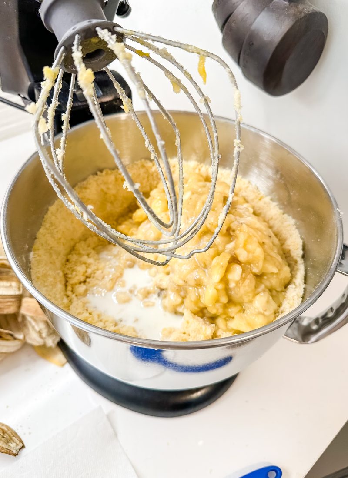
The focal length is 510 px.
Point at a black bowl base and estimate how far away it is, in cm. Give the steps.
Pixel: (145, 395)
Endpoints: (71, 367), (212, 402)
Apparent size = √((212 - 71)² + (402 - 367)²) = 145 px
Real size ≈ 10.5 cm
Distance = focal length × real size / apparent size = 510 × 10.5 / 145 = 36.9 cm
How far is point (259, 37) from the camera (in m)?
0.373
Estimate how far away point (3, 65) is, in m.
0.359
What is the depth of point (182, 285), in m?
0.388
